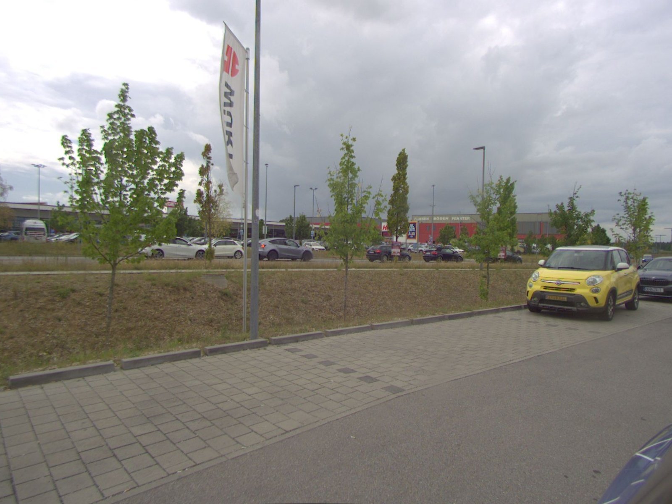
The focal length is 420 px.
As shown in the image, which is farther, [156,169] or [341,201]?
[341,201]

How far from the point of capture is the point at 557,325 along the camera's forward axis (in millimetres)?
8763

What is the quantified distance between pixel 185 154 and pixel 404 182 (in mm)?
19621

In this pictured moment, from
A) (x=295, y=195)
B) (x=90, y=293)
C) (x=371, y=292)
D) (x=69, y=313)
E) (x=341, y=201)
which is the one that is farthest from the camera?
(x=295, y=195)

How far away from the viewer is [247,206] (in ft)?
37.9

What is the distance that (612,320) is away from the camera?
954cm

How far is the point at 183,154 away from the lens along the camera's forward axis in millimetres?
8711

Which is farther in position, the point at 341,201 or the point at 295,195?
the point at 295,195

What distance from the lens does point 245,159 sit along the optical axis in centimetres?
1155

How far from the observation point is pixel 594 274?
9776 millimetres

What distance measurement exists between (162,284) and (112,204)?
456 centimetres

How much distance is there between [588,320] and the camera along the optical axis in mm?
9537

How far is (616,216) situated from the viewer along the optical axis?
27176mm

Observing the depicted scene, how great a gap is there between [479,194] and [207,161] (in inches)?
488

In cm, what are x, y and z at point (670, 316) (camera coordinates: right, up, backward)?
(780, -144, -1018)

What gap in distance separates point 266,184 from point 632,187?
119 feet

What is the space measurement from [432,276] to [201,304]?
12.7m

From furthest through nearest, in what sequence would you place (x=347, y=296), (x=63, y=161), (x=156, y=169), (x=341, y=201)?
(x=347, y=296) > (x=341, y=201) > (x=156, y=169) > (x=63, y=161)

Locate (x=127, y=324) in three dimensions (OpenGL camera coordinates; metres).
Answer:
(-5.44, -1.81, -10.62)

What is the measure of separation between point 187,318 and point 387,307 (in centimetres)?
818

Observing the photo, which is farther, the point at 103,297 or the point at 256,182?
the point at 103,297

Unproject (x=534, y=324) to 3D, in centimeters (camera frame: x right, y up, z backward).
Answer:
(402, -141, -873)

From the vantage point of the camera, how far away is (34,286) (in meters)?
10.3
